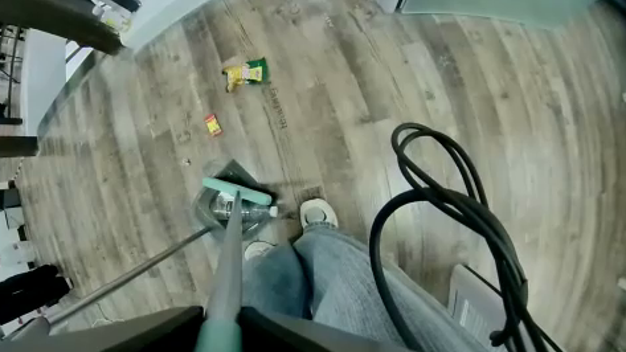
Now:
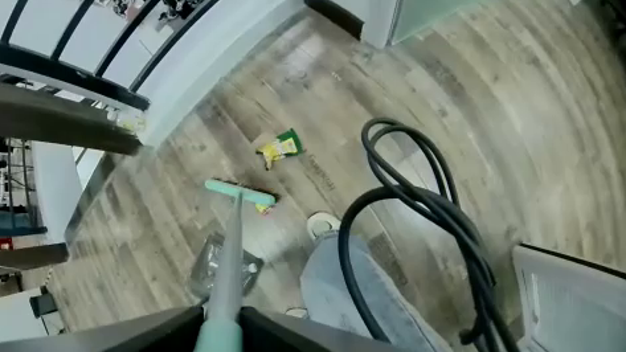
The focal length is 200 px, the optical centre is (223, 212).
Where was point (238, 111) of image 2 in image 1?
[220, 30]
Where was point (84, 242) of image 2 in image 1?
[53, 139]
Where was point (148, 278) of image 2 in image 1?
[100, 179]
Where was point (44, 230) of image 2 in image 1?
[19, 122]
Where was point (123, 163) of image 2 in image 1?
[103, 62]
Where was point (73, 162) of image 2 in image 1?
[63, 60]
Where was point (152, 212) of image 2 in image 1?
[117, 114]
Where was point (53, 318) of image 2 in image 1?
[15, 213]
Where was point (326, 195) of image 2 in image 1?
[276, 131]
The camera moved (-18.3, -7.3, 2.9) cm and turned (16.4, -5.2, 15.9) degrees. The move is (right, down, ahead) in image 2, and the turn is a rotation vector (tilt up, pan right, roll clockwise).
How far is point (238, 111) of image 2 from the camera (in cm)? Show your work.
Match in image 1: (220, 30)
Lens distortion: too large to triangulate
Depth by eye ≈ 80.9 cm
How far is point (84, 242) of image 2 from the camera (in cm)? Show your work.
Match in image 1: (53, 139)
Lens distortion: too large to triangulate
Depth by eye ≈ 149.0 cm
